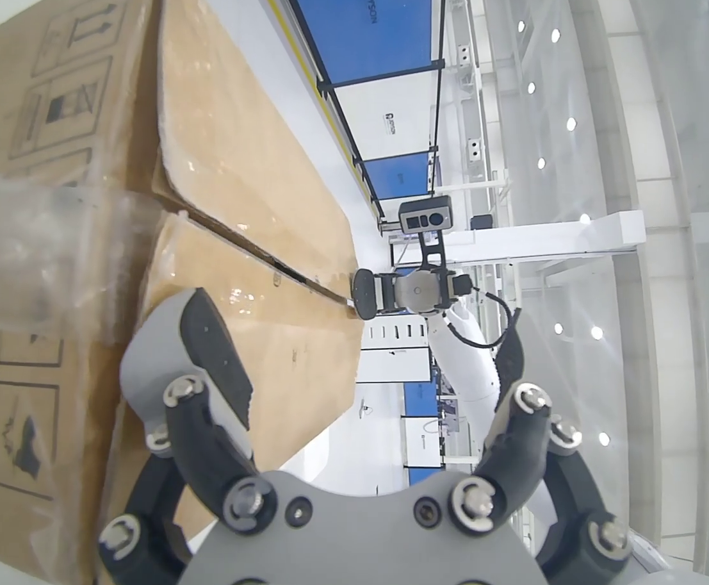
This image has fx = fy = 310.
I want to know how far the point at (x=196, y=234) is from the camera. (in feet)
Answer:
0.4
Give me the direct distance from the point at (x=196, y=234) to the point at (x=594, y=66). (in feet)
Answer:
20.6
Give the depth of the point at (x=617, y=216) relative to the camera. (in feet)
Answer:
12.3
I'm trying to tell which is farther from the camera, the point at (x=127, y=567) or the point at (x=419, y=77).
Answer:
point at (x=419, y=77)
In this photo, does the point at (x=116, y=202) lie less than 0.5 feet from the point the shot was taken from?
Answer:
Yes.
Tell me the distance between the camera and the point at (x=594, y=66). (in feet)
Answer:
13.5
